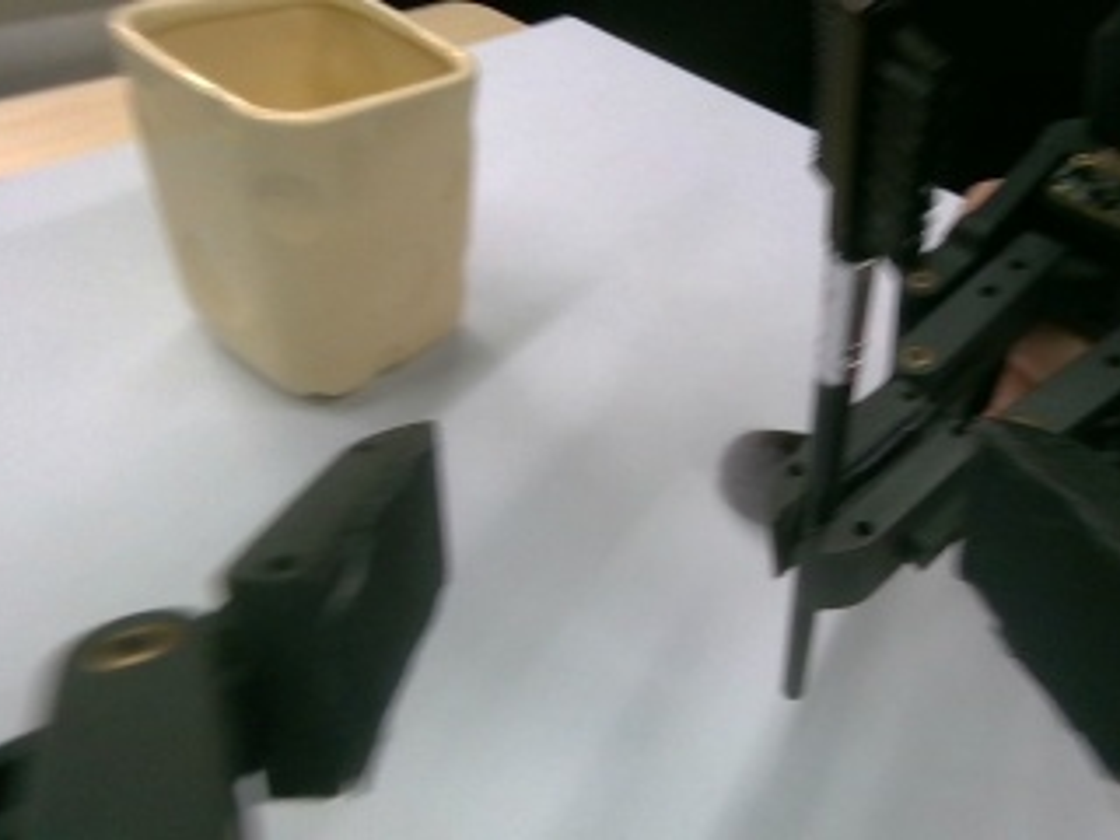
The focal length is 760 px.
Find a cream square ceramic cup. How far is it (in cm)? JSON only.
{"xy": [302, 274], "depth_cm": 22.4}
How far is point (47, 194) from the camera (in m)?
0.317
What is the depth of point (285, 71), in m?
0.261
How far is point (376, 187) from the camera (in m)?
0.221
